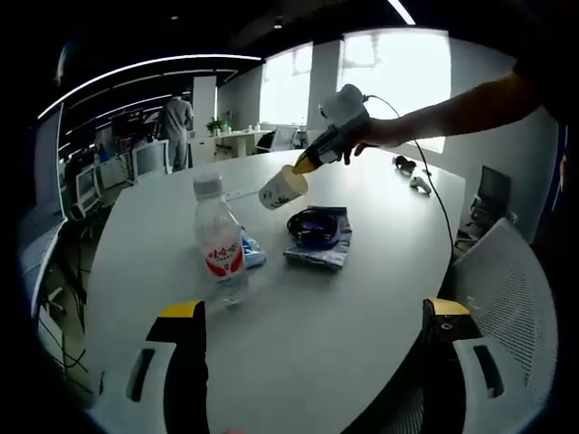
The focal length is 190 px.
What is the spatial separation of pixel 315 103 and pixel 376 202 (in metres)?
3.052

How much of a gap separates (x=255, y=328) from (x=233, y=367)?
0.063 m

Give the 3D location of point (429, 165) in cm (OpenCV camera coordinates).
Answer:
(111.6, -52.2, 146.1)

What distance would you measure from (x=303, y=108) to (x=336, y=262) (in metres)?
3.623

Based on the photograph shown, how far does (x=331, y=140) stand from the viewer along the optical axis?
0.326 meters

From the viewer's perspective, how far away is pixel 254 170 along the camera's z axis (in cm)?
83.1

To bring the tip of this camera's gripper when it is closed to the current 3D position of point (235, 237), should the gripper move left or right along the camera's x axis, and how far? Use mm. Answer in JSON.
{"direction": "left", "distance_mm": 78}

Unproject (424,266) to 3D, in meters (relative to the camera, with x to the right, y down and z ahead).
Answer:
(0.235, 0.088, 0.329)

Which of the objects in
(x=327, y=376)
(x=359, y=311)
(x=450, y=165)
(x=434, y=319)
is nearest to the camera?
(x=434, y=319)

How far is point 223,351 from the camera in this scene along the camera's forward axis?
176 millimetres

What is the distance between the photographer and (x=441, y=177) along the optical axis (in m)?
1.122

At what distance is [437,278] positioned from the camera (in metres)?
0.297

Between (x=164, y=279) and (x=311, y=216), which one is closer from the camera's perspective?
(x=164, y=279)

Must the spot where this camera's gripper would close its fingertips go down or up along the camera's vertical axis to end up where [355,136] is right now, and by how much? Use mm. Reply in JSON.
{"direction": "up", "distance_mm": 202}

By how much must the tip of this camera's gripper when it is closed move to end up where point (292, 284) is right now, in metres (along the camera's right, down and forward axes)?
(-0.021, 0.045, 0.162)

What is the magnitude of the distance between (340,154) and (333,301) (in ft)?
0.806

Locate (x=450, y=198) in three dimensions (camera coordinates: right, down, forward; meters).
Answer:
(0.688, -0.116, 0.733)

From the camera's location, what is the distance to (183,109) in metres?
1.832

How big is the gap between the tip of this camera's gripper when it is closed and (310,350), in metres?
0.123

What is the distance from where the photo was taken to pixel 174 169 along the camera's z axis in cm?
218.4

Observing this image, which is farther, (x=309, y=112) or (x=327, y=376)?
(x=309, y=112)

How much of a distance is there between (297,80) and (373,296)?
4.005 m

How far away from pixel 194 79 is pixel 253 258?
242.68 inches

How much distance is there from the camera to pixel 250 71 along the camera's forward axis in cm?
384.3

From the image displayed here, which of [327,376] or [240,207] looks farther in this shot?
[240,207]

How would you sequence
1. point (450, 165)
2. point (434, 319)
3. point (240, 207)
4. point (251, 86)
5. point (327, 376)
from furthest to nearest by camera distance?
point (251, 86)
point (450, 165)
point (240, 207)
point (327, 376)
point (434, 319)

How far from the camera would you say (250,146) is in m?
3.501
